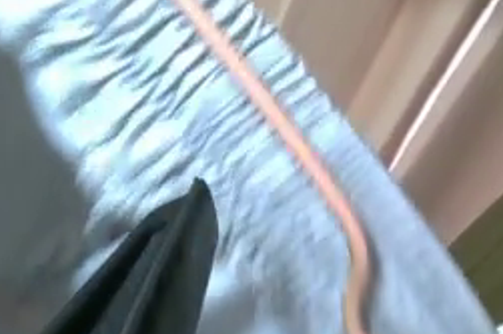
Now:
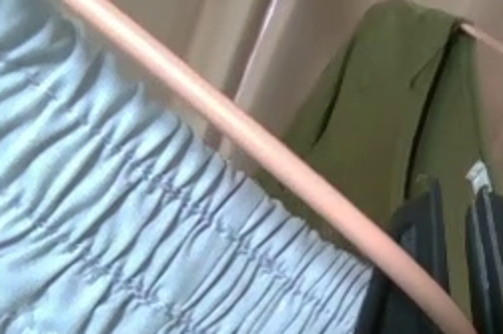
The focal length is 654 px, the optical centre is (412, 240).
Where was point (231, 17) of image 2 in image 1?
[427, 39]
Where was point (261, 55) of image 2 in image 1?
[451, 81]
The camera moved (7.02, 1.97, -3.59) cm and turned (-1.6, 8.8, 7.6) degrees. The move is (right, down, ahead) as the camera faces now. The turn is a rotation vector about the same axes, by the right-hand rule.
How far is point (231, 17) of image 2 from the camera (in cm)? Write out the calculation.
Match in image 1: (427, 39)
Lens distortion: small
Corrected for the turn = (427, 39) rotated by (1.6, -8.8, -7.6) degrees = (297, 23)
Shift in x = 297 - 231 = 66 px
Pixels from centre = 297 - 412 = -115 px
Depth = (focal length · move right - pixels from centre · move ahead) / shift = (654 · 7.02 - (-115) · (-3.59)) / 66 = (4591.08 - 412.85) / 66 = 4178.23 / 66 = 63.3 cm
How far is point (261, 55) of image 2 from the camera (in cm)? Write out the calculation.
Match in image 1: (451, 81)
Lens distortion: small
Corrected for the turn = (451, 81) rotated by (1.6, -8.8, -7.6) degrees = (328, 64)
Shift in x = 328 - 261 = 67 px
Pixels from centre = 328 - 412 = -84 px
Depth = (focal length · move right - pixels from centre · move ahead) / shift = (654 · 7.02 - (-84) · (-3.59)) / 67 = (4591.08 - 301.56) / 67 = 4289.52 / 67 = 64.0 cm
